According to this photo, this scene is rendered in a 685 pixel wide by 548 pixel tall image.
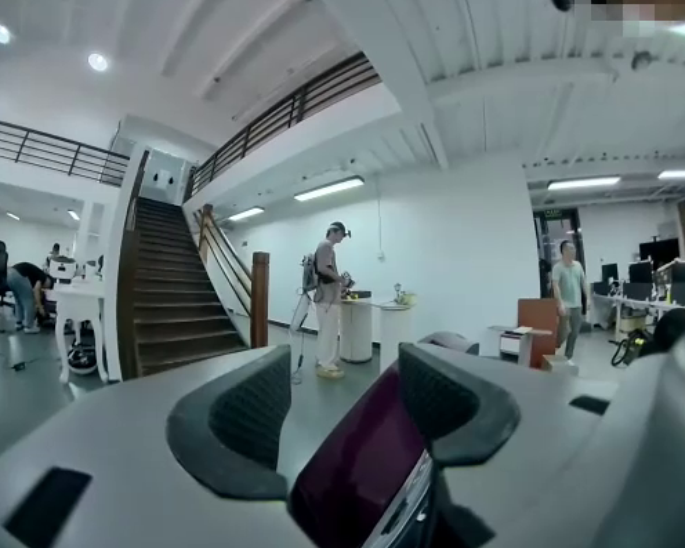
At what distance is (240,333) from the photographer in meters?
2.44

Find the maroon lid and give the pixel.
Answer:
(361, 478)

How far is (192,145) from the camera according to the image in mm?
4693

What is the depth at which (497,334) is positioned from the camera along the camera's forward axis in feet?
6.74

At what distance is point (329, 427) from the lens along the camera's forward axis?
1310mm

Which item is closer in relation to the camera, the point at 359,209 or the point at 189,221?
the point at 359,209

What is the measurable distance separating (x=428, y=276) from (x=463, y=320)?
0.68 metres

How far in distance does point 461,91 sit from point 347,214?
7.460ft

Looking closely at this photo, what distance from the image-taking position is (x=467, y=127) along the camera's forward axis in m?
1.68

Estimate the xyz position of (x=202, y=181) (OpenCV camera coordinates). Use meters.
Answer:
(-3.367, -2.122, 4.096)

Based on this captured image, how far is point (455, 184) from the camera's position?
2.27m

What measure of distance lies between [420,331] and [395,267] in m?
0.91

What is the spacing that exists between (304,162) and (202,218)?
8.162 ft

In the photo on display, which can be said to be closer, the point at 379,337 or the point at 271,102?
the point at 379,337

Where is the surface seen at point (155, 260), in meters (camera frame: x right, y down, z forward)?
(-2.807, -0.127, 2.513)

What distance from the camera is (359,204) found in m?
3.04

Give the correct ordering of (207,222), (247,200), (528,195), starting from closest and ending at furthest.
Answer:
(528,195) → (207,222) → (247,200)

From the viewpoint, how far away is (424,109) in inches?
51.25
